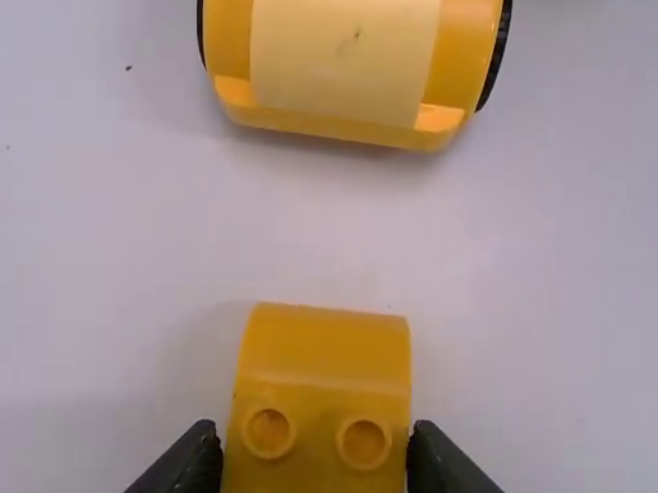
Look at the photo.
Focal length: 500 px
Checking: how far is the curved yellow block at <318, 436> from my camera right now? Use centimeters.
8.5 centimetres
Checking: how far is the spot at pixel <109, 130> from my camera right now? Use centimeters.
12.0 centimetres
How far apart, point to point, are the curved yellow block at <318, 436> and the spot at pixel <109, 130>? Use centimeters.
8.7 centimetres
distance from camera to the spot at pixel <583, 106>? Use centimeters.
12.1 centimetres
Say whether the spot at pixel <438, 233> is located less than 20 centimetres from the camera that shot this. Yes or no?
yes
